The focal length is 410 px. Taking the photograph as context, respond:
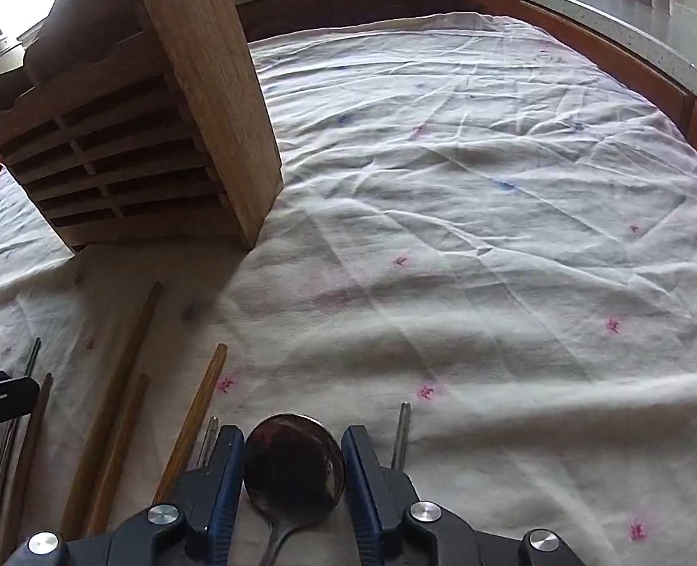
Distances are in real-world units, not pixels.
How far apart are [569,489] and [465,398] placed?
47 mm

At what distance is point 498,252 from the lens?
0.553 ft

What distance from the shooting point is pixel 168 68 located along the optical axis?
126mm

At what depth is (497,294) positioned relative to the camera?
154 millimetres

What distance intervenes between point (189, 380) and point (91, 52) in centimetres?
15.0

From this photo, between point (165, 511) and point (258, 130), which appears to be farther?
point (258, 130)

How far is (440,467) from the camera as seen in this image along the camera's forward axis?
0.113m

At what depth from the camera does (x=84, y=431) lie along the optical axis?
13.7cm

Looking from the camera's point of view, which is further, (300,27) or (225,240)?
(300,27)

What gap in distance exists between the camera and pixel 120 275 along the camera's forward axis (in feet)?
0.655

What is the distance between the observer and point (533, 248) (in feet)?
0.550

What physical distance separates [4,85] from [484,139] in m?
0.291

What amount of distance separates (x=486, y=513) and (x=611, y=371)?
0.228 ft

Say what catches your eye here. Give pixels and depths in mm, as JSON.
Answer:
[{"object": "spoon", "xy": [294, 474], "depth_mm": 107}, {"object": "cloth-covered tabletop", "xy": [511, 244], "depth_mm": 171}]

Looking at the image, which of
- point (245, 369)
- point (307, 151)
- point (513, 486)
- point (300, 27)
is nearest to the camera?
point (513, 486)

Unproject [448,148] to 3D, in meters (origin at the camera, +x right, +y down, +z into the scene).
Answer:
(0.061, -0.081, 0.229)

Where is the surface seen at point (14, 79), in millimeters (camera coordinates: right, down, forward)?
(-188, -132, 156)

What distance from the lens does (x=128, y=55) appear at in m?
0.121
